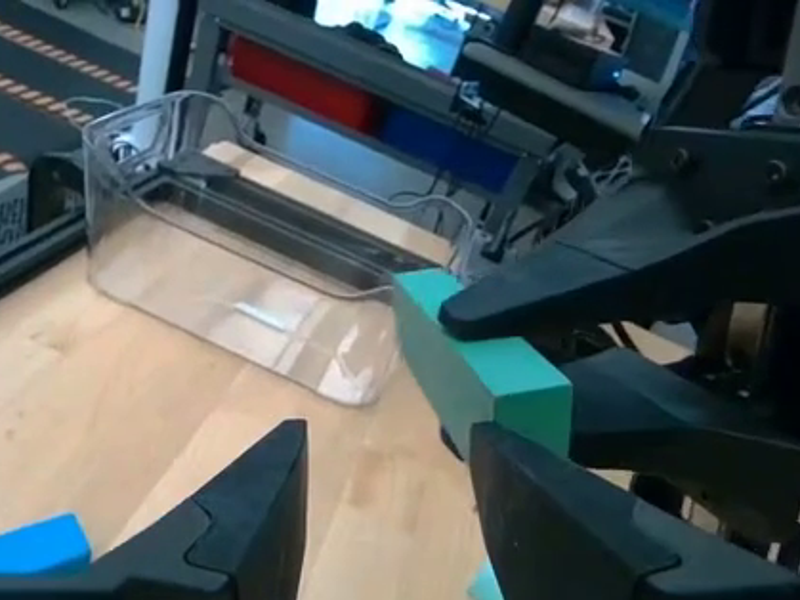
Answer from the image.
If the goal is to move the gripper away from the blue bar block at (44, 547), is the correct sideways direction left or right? right
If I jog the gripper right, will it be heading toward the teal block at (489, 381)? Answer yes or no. yes
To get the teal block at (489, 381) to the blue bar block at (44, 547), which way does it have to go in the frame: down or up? down
